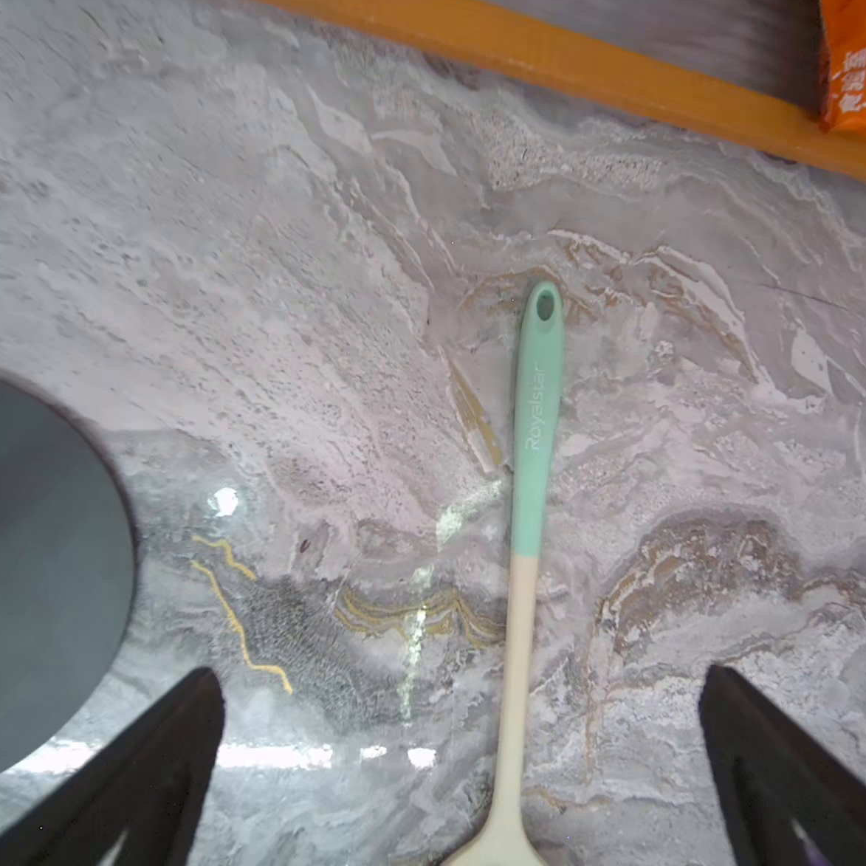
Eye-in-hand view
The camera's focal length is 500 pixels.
In the end effector's frame, what displacement reaches the cream silicone spatula in centimeters? Return JSON. Use signs: + is right and down and forward.
Answer: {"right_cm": 3.5, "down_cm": -1.1, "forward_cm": 15.3}
